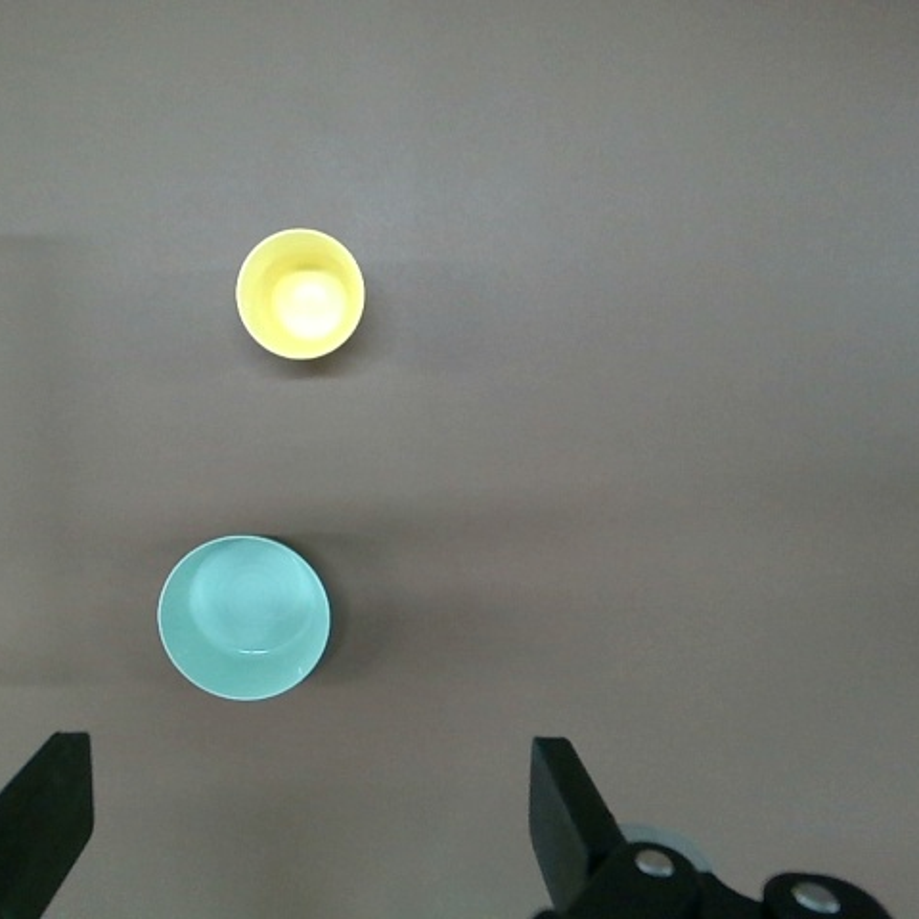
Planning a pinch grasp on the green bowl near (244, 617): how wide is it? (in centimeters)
12.2 cm
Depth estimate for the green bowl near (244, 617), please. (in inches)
22.3 in
